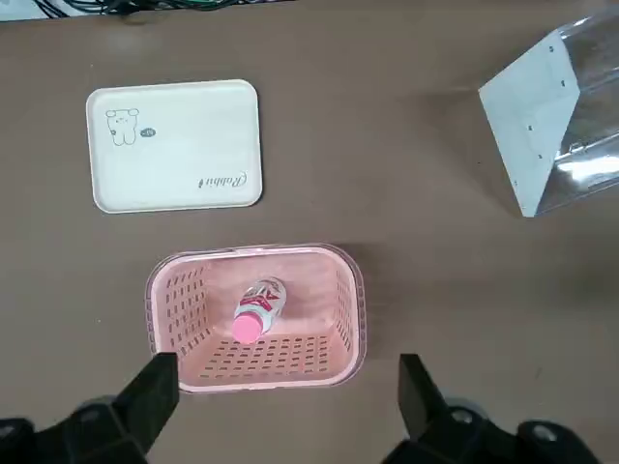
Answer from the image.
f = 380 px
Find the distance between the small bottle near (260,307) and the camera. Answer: 0.508 m
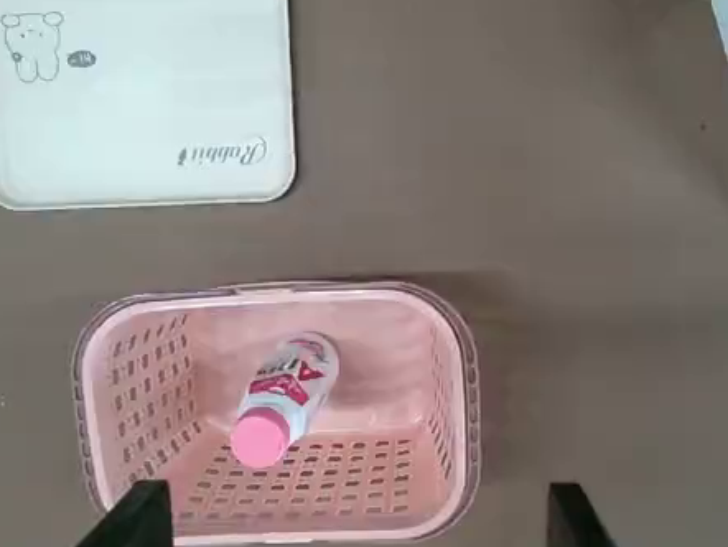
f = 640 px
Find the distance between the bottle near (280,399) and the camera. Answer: 0.468 m
